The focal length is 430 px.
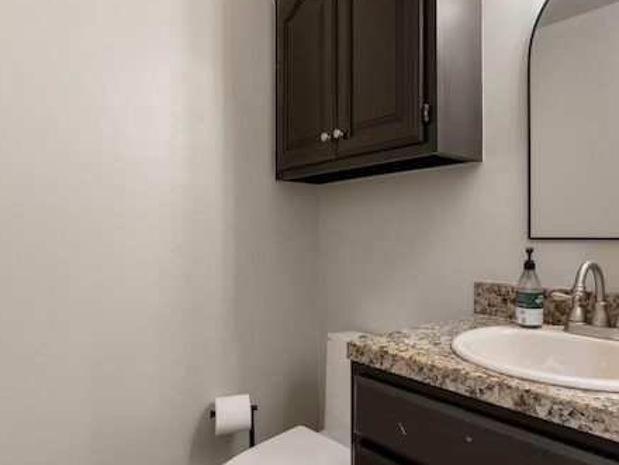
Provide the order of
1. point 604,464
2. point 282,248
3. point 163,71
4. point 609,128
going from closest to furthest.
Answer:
point 604,464 < point 609,128 < point 163,71 < point 282,248

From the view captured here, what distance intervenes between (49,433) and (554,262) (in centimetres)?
161

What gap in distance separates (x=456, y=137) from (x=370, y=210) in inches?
22.5

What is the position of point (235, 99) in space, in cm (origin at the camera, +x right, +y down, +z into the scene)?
(-29, -54, 179)

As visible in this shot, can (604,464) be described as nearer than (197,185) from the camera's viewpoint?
Yes

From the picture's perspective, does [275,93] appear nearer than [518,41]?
No

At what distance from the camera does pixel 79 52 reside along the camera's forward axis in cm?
147

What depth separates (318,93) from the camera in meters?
1.61

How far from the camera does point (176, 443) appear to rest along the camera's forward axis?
1.63 metres

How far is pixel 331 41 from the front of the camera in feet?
5.03

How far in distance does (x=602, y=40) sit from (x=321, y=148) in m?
0.92

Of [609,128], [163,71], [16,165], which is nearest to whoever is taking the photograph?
[609,128]

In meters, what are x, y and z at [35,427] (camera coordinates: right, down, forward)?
(-0.83, 0.60, 1.39)

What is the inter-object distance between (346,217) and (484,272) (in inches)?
27.4

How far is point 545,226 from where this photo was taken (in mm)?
1179

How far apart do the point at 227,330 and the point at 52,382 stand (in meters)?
0.58

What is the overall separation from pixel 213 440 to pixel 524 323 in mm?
1260

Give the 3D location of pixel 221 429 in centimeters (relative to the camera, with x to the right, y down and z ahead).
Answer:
(-32, 73, 162)

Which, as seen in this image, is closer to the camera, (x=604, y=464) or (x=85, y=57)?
(x=604, y=464)

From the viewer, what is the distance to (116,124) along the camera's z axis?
1.53 m

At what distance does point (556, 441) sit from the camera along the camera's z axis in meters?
0.63

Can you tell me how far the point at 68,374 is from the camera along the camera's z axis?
4.74ft

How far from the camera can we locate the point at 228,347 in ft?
5.77
